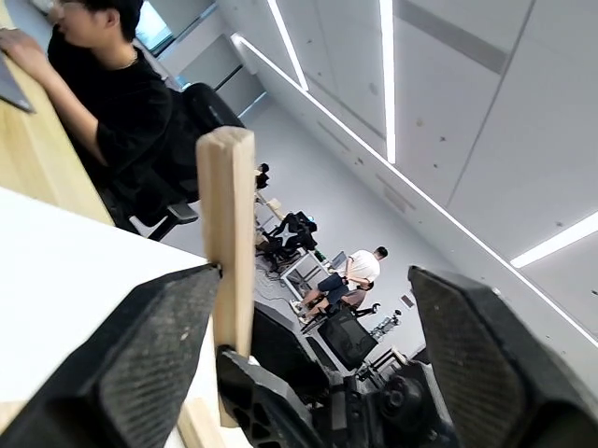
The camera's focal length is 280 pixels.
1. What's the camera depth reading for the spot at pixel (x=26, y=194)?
Approximately 0.42 m
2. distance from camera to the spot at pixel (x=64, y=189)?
Approximately 0.51 m
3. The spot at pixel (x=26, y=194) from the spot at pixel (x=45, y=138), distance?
Approximately 0.24 m
